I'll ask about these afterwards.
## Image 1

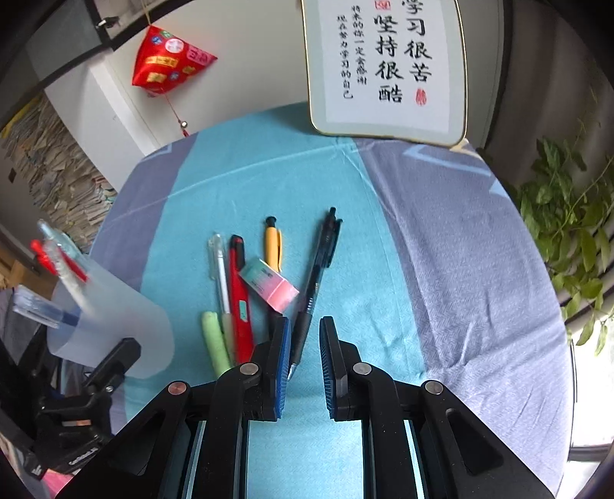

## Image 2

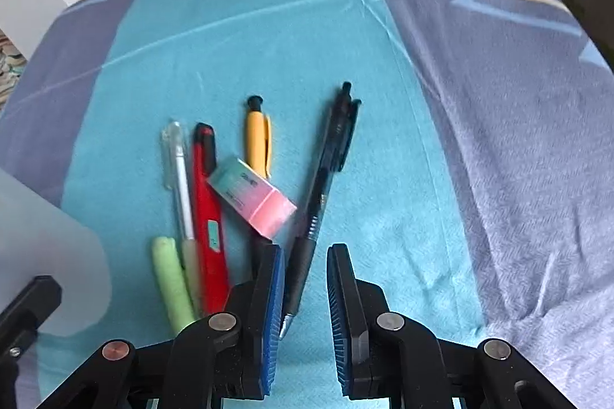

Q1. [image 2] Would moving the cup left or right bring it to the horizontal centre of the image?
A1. right

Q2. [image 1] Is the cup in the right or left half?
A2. left

